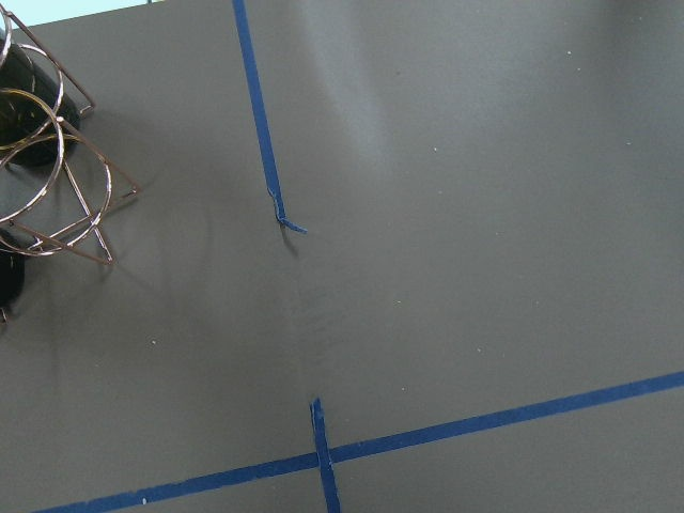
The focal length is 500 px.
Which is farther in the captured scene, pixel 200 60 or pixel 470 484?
pixel 200 60

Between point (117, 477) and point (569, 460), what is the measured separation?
12.42 inches

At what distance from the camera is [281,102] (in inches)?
16.38

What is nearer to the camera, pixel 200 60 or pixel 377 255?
pixel 377 255

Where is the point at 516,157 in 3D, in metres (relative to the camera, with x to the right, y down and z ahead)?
(0.140, -0.082, 0.400)

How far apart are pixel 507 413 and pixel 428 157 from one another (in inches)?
8.00

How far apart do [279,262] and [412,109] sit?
168 mm

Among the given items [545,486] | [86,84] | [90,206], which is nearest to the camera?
[545,486]

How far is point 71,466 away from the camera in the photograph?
0.350m

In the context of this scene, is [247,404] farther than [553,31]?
No

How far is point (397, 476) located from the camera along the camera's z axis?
345 mm

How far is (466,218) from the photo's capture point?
0.388 m

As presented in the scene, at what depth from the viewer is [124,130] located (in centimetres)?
41.2

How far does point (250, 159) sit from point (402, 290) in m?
0.161

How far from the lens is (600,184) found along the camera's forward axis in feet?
1.288

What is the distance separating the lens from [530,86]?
0.415m

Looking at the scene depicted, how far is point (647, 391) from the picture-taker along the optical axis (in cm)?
35.4

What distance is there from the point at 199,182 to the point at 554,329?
0.296 m

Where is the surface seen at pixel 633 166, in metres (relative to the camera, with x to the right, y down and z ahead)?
(0.232, -0.074, 0.396)

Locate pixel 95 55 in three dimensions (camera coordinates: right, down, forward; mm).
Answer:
(-214, -178, 430)

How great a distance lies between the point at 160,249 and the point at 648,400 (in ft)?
1.235

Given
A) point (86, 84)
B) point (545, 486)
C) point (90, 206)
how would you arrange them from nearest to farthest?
point (545, 486) → point (90, 206) → point (86, 84)

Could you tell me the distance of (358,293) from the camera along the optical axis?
0.376 m
